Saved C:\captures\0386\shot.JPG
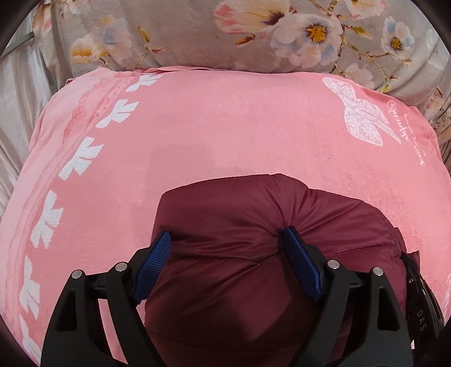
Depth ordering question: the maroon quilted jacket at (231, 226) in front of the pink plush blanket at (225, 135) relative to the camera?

yes

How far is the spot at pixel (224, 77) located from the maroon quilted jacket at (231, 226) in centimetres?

39.8

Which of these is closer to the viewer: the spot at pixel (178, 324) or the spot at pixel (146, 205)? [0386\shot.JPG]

spot at pixel (178, 324)

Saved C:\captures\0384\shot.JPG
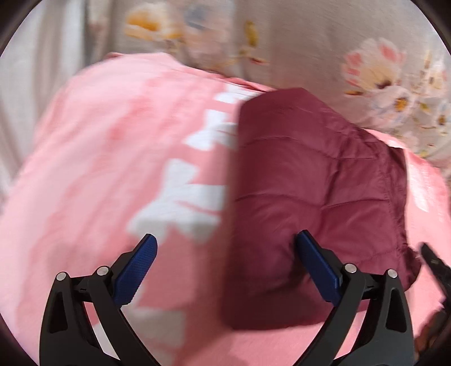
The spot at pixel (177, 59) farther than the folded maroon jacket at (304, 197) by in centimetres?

25.4

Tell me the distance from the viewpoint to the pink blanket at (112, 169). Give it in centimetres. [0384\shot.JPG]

20.8

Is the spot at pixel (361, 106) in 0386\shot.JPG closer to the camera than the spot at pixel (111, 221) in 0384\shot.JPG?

no

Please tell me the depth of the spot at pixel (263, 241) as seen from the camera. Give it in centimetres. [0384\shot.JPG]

11.1

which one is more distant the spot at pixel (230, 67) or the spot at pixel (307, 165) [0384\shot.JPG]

spot at pixel (230, 67)

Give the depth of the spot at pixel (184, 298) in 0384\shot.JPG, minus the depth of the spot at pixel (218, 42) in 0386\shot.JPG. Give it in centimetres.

-22.0

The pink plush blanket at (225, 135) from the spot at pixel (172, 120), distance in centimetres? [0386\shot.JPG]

11.4

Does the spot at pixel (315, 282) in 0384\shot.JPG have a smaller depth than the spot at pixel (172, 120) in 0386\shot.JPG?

yes

